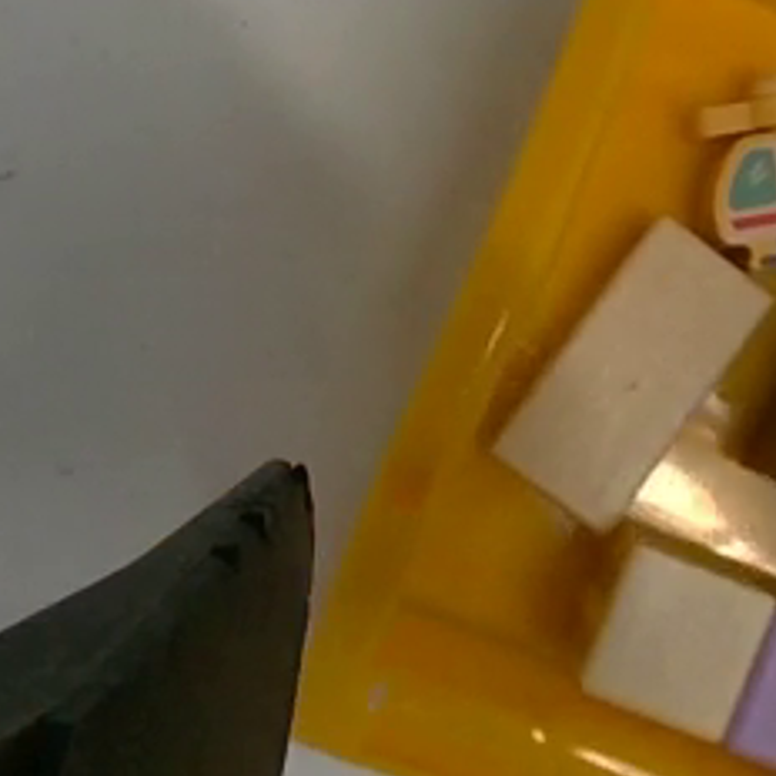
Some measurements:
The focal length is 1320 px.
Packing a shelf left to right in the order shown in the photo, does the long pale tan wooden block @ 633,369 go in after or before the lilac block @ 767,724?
before

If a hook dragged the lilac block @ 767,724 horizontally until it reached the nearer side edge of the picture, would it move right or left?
right

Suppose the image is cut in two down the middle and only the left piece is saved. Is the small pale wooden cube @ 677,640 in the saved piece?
no

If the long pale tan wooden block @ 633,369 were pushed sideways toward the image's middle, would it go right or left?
left

